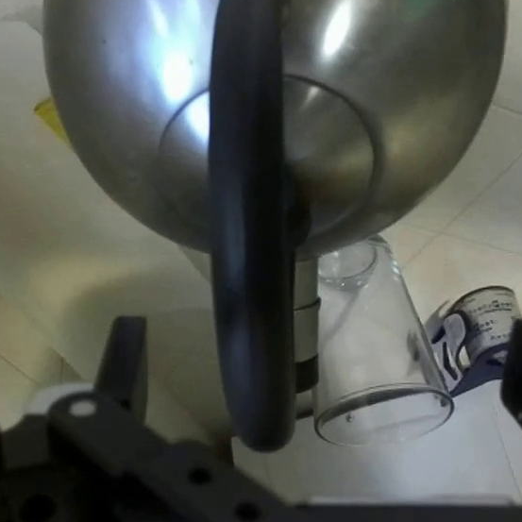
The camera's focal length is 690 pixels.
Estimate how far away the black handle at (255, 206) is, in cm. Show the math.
Physical span ≈ 1.9 cm
Edge pixels: (210, 208), (292, 206)
Span in the image = √((292 − 210)² + (208 − 206)²) = 82 px
Distance from the camera = focal length × physical span / span in the image = 690 × 1.9 / 82 = 16.0 cm
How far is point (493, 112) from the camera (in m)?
0.409
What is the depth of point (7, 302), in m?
0.442
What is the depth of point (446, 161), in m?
0.261
